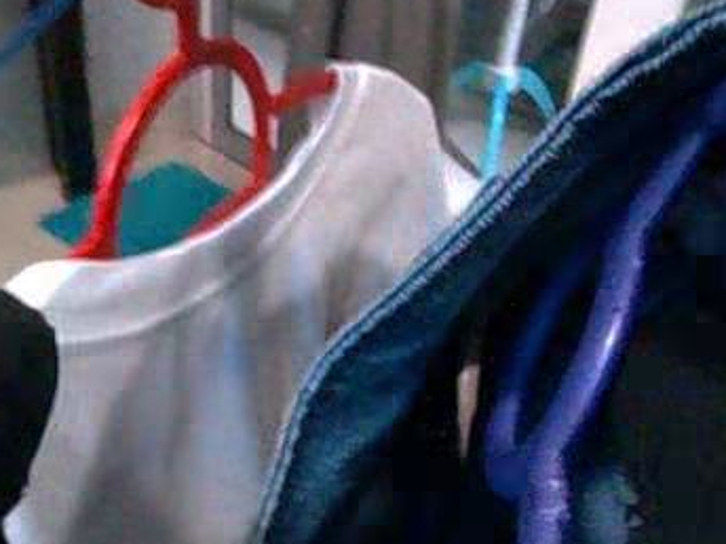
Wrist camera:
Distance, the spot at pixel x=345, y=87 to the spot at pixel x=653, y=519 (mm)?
205 mm

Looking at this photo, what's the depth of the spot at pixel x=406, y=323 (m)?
0.113 m

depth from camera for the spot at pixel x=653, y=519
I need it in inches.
3.5 in

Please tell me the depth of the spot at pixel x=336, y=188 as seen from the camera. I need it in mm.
266 mm

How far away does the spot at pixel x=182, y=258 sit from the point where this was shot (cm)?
19.8 cm

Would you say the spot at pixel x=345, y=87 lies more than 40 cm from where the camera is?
no

